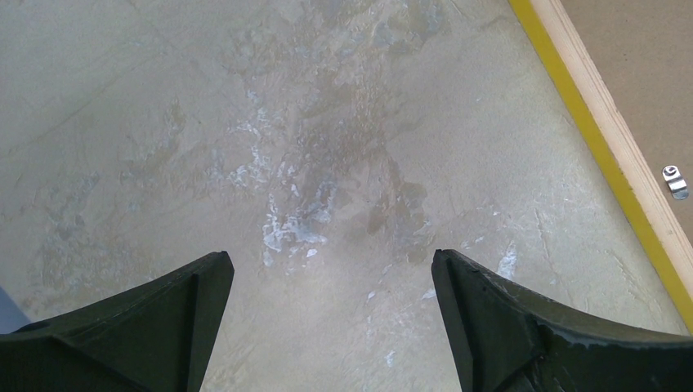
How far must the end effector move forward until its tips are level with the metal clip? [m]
Approx. 0.075 meters.
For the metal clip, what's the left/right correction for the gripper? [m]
0.212 meters to the right.
